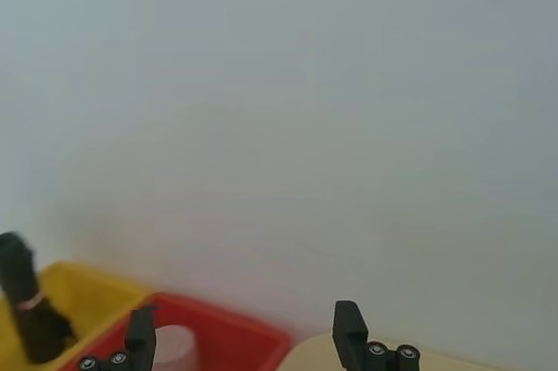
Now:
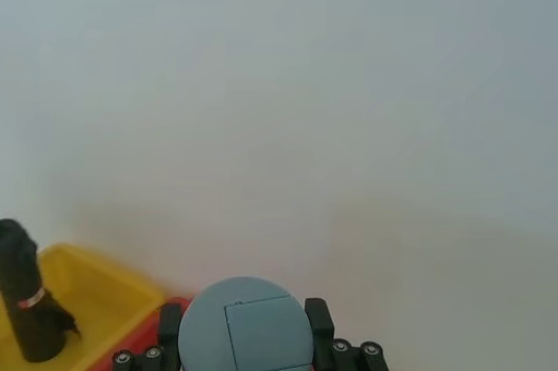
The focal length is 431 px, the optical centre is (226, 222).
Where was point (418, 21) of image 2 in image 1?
[297, 28]
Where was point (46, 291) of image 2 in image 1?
[44, 297]
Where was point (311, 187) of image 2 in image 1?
[248, 171]
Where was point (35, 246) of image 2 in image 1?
[31, 253]
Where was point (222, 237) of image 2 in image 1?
[189, 230]
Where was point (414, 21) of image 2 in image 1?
[294, 29]
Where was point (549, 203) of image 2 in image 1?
[417, 152]
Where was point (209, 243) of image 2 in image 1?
[180, 239]
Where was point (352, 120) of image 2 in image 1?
[267, 111]
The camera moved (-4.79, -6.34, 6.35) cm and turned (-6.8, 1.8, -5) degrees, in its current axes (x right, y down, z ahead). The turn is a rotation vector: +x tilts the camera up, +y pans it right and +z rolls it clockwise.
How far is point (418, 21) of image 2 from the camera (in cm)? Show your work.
In image 1: (297, 28)
Lens distortion: small
Without the rotation = (297, 28) rotated by (6.8, -1.8, 5) degrees = (307, -29)
Shift in x = 307 - 418 = -111 px
Pixels from centre = 307 - 226 = 81 px
Depth = (focal length · move right - pixels from centre · move ahead) / shift = (431 · (-4.79) - 81 · 6.35) / (-111) = (-2064.49 - 514.35) / (-111) = -2578.84 / (-111) = 23.2 cm
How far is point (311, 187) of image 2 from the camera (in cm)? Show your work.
In image 1: (248, 171)
Lens distortion: small
Without the rotation = (248, 171) rotated by (6.8, -1.8, 5) degrees = (241, 120)
Shift in x = 241 - 311 = -70 px
Pixels from centre = 241 - 226 = 15 px
Depth = (focal length · move right - pixels from centre · move ahead) / shift = (431 · (-4.79) - 15 · 6.35) / (-70) = (-2064.49 - 95.25) / (-70) = -2159.74 / (-70) = 30.9 cm
